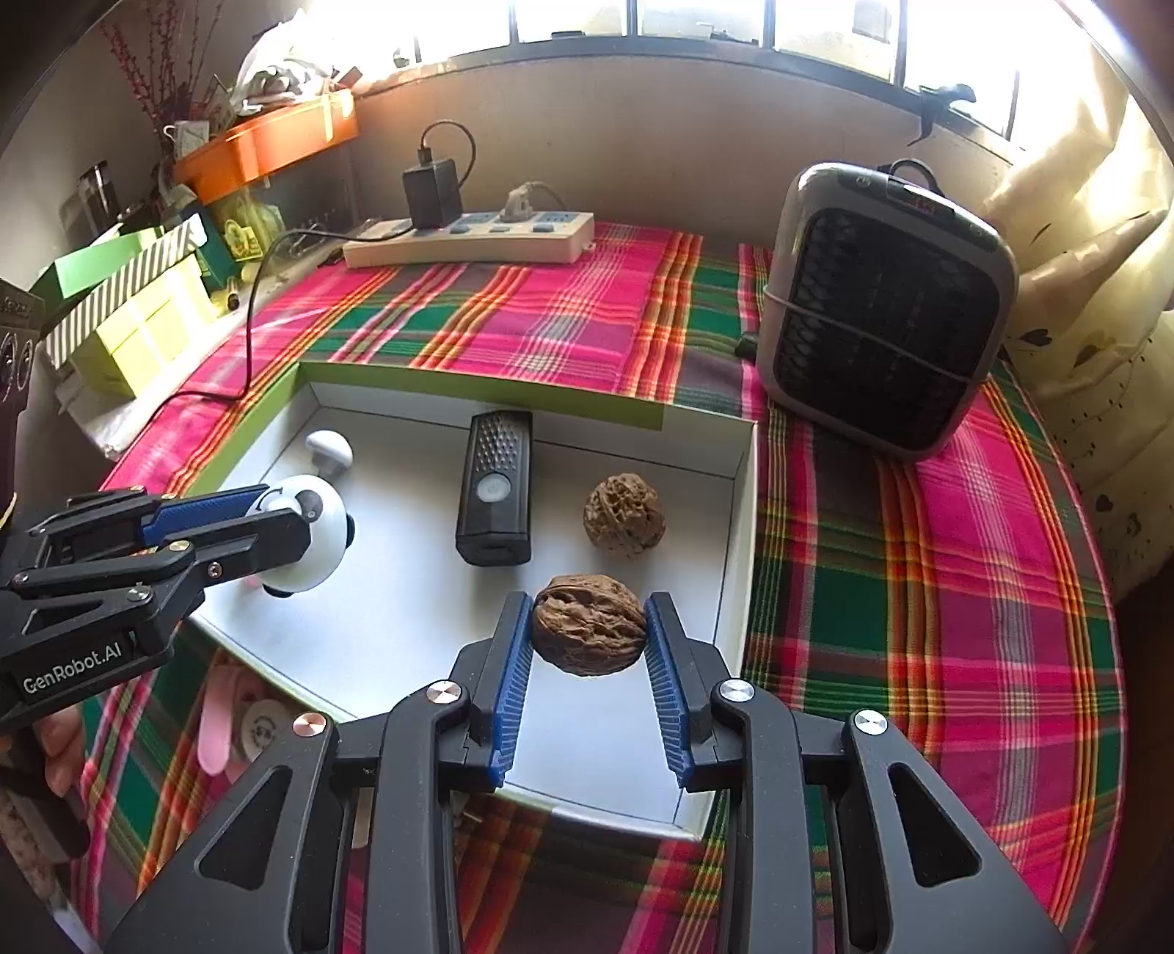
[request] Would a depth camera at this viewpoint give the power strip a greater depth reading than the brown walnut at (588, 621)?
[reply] yes
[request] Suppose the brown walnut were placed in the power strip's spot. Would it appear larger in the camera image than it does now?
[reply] no
